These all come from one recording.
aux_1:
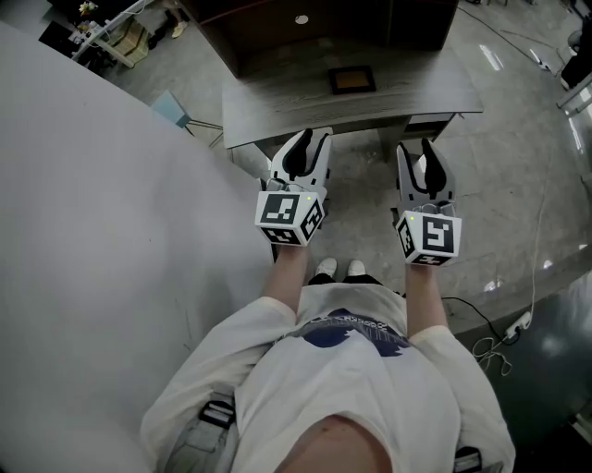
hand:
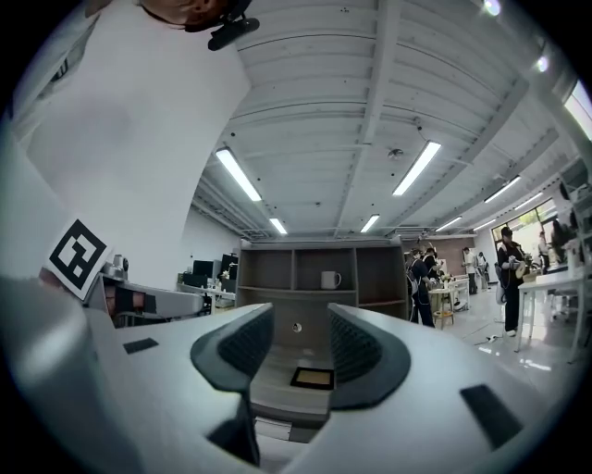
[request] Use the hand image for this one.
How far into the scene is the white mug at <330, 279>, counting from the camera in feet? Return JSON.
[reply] {"value_ft": 2.2}
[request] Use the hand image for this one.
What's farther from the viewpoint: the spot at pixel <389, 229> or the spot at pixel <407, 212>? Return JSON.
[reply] {"value": "spot at pixel <389, 229>"}
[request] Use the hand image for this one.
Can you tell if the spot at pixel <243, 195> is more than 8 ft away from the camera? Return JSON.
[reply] {"value": true}
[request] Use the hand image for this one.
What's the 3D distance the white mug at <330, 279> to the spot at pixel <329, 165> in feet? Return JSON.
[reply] {"value_ft": 7.0}
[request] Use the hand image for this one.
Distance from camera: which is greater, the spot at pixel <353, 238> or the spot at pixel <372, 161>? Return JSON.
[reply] {"value": "spot at pixel <353, 238>"}
